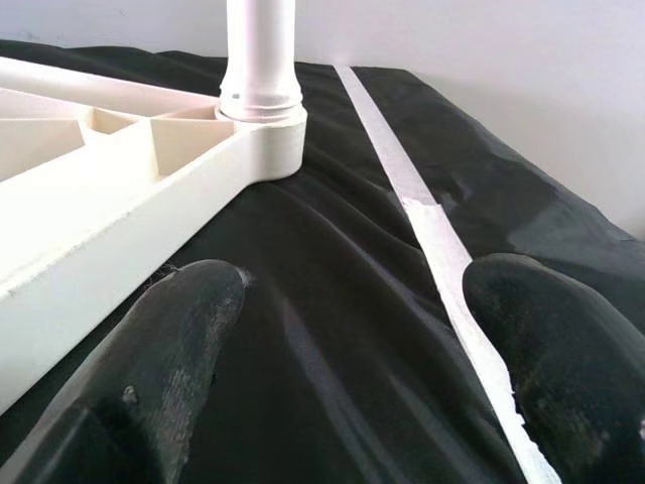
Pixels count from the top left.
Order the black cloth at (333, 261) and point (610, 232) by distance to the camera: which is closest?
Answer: The black cloth at (333, 261), I think.
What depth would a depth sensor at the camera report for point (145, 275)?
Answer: 0.167 m from the camera.
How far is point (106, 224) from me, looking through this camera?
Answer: That's 0.140 m.
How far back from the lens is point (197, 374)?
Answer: Point (197, 374) sits about 0.070 m away.
